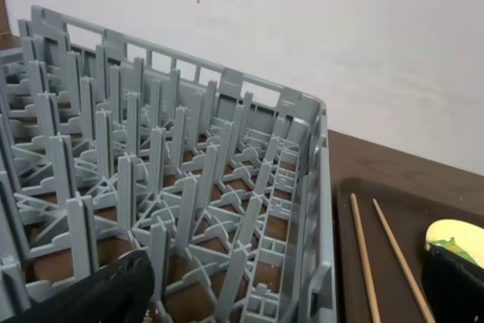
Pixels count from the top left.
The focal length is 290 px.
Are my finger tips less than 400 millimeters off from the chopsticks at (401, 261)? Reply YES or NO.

YES.

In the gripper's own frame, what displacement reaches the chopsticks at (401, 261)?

Right by 140 millimeters, down by 183 millimeters, forward by 185 millimeters.

